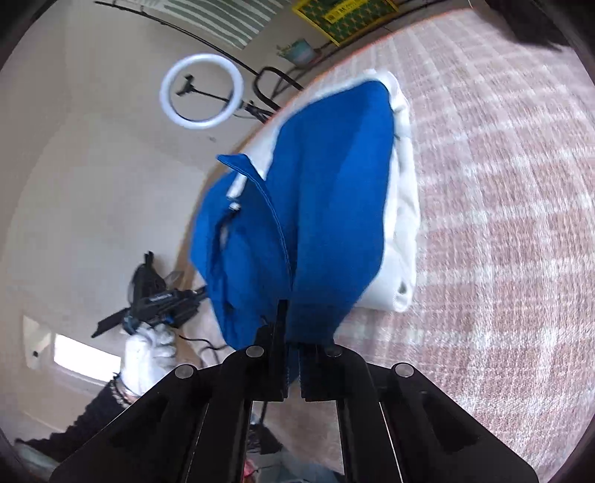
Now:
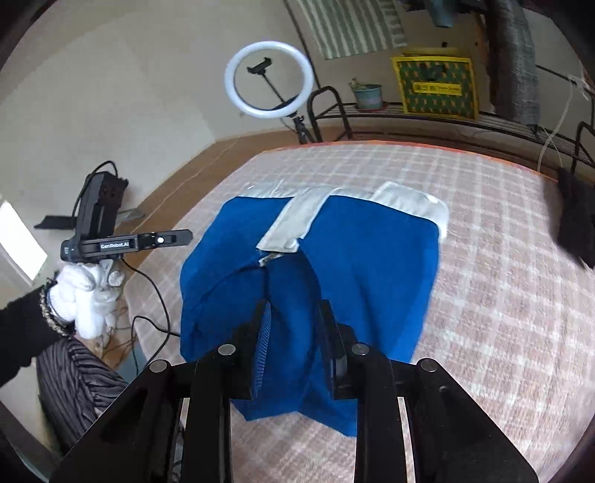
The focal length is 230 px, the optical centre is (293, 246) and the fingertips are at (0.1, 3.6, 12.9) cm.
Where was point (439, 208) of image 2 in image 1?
[381, 74]
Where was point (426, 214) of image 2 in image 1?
[364, 80]
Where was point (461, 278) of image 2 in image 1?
[447, 116]
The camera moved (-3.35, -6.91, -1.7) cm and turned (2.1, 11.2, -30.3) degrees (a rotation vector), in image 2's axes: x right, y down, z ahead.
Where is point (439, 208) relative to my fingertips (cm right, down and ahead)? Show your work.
Match in image 1: (381, 74)
Lens distortion: too large to triangulate
Estimated depth: about 21.3 cm
Right of the camera: about 16.1 cm
Down from the camera: about -4.2 cm
From the fingertips = (right, down, depth) - fingertips = (16.1, -4.2, 21.3) - (0.1, 3.6, 12.9) = (16.0, -7.8, 8.4) cm
Is that point where the fingertips would close? no
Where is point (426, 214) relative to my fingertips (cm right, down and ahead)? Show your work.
Match in image 1: (364, 80)
Lens distortion: too large to triangulate
Estimated depth: about 20.7 cm
Right of the camera: about 13.7 cm
Down from the camera: about -3.2 cm
From the fingertips = (right, down, depth) - fingertips = (13.7, -3.2, 20.7) - (0.1, 3.6, 12.9) = (13.6, -6.8, 7.8) cm
Is that point where the fingertips would close? no
